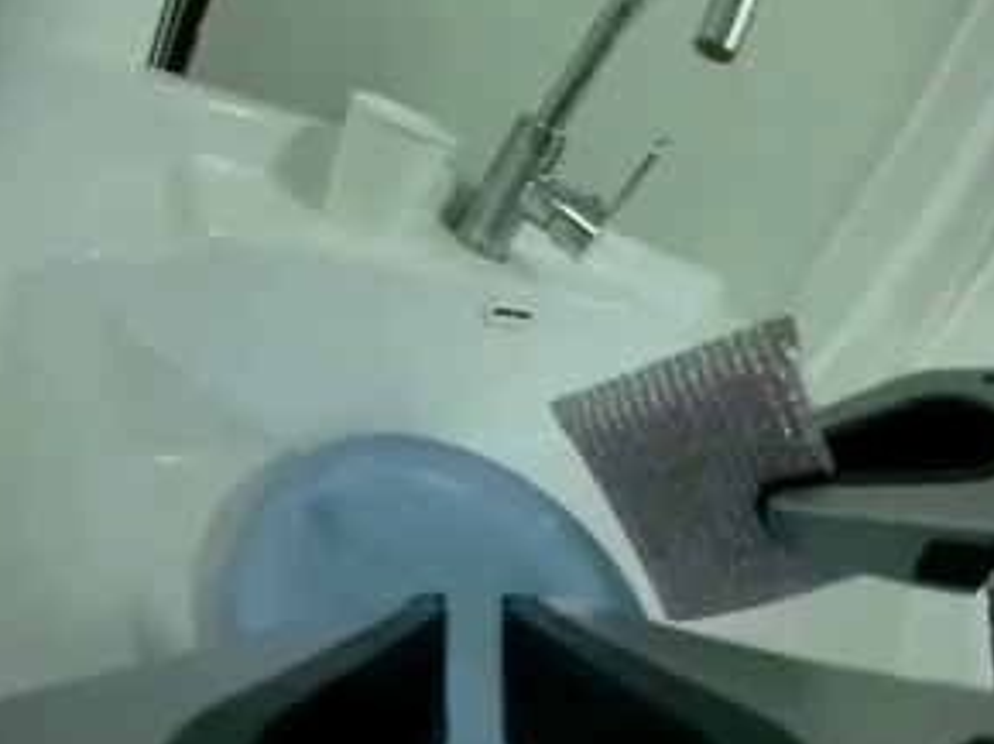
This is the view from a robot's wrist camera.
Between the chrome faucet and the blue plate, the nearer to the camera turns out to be the blue plate.
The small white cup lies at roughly eleven inches from the camera.
